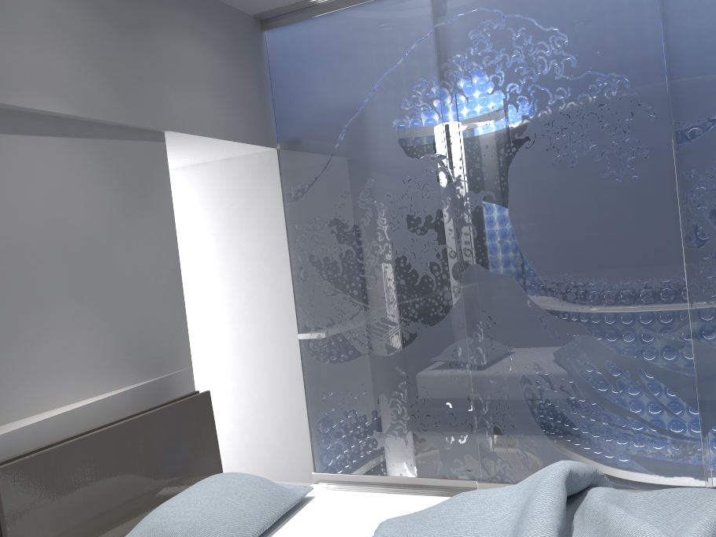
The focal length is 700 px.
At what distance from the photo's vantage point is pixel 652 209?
3200 mm

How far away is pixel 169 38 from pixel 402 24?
1203 mm

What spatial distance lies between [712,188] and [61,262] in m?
2.74

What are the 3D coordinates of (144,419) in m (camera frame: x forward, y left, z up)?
(2.68, 0.82, -0.58)

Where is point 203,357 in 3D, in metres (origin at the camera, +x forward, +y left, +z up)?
(4.46, 0.98, -0.57)

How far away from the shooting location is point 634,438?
3309mm

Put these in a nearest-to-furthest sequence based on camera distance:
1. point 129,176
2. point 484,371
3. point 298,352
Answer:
point 129,176, point 484,371, point 298,352

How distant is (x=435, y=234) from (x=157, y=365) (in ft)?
5.10

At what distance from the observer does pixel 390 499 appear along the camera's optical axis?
2591 millimetres

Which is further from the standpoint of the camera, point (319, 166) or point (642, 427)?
point (319, 166)

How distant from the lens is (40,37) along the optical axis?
2608mm

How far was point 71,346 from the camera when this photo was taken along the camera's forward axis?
8.77 feet

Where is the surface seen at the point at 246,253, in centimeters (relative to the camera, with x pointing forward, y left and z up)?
(426, 68, 9)

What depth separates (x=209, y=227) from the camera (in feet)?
14.3

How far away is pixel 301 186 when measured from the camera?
13.2 ft

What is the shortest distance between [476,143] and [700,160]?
1038 millimetres

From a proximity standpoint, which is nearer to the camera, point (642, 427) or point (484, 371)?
point (642, 427)

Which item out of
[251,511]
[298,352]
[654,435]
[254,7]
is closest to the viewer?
[251,511]

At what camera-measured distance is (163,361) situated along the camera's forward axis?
3.11m

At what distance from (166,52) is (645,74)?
2207mm

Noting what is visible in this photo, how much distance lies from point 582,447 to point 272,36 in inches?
110

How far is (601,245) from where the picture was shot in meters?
3.31

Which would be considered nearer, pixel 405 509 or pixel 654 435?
pixel 405 509
